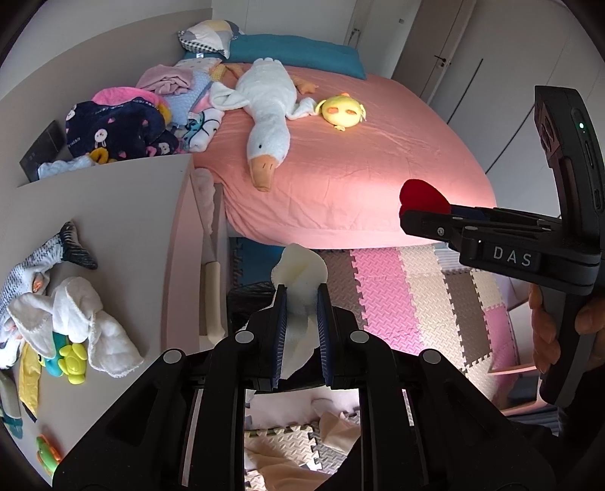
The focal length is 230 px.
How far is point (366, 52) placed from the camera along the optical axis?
2.827 meters

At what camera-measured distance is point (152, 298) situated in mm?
185

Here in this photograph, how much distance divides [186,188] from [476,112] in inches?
95.88

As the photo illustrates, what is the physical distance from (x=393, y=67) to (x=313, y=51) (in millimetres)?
2665

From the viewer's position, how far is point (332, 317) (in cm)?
9.0

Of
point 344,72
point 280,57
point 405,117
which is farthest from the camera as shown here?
point 344,72

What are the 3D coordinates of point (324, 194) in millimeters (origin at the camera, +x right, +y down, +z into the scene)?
(72, -163, 804)

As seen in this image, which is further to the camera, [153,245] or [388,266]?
[388,266]

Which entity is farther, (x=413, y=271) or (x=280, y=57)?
(x=280, y=57)

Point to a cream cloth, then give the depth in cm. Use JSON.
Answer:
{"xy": [301, 272], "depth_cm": 12.2}

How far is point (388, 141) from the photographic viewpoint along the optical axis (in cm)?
97.1

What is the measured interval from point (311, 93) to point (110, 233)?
120.1 centimetres

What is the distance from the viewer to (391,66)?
2.951 metres

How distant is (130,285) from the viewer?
18.5cm

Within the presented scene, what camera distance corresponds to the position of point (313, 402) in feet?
2.494

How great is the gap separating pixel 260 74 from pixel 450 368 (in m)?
1.087

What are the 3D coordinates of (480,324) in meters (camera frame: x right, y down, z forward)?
(1.071, 0.504, 1.049)

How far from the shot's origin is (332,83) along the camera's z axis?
1.275m
